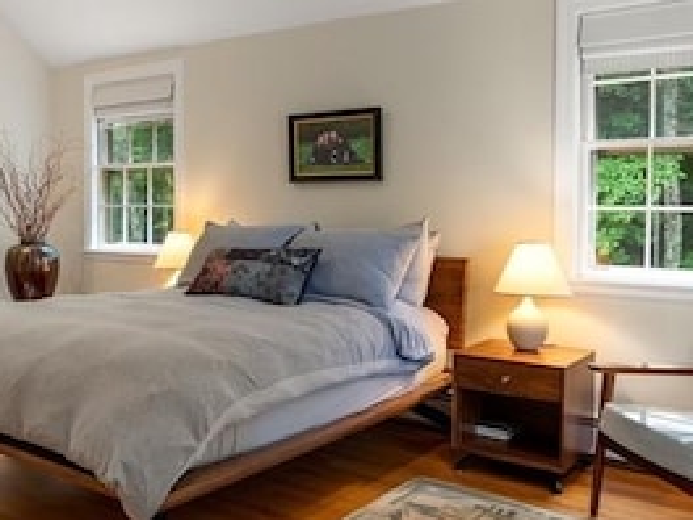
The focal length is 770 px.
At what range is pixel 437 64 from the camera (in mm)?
4306

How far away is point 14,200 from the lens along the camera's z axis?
5549 mm

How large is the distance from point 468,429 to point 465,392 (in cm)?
16

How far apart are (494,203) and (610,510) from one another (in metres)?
1.60

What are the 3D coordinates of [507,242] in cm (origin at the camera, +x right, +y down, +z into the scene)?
(80, -10, 417)

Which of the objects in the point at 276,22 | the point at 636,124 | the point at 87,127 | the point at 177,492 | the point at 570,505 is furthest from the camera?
the point at 87,127

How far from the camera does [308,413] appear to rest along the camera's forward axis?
2.96 metres

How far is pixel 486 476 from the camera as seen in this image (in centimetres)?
359

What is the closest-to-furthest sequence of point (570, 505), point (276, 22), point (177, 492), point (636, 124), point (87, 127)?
point (177, 492), point (570, 505), point (636, 124), point (276, 22), point (87, 127)

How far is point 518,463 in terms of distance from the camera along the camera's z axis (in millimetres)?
3527

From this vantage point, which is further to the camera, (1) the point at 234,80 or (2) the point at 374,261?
(1) the point at 234,80

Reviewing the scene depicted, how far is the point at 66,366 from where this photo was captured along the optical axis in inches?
98.5

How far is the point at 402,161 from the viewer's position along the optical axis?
4451mm

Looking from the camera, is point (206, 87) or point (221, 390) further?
point (206, 87)

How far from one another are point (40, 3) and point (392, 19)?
8.76 feet

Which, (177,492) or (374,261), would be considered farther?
(374,261)

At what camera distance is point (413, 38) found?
4.37 m

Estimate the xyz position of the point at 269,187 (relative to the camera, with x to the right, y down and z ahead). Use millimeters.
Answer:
(-520, -471, 4946)

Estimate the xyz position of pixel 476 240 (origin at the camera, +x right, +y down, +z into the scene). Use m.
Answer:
(0.66, -0.11, 4.27)

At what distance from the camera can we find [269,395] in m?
2.69

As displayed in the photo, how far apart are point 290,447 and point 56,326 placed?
99cm

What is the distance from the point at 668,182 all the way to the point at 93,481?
9.58ft

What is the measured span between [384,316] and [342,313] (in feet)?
0.80
